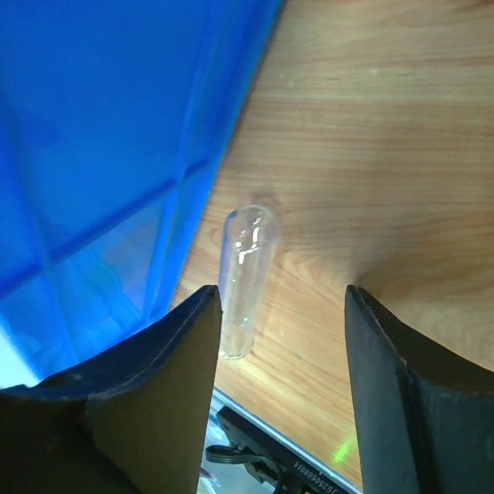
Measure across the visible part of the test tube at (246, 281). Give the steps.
Physical size ≈ 2.0 cm
Edge pixels: (218, 278), (264, 283)
Apparent size = √((264 − 218)² + (283 − 278)²) = 46 px
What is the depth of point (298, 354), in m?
0.209
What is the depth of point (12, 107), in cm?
7.0
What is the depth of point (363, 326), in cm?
10.8
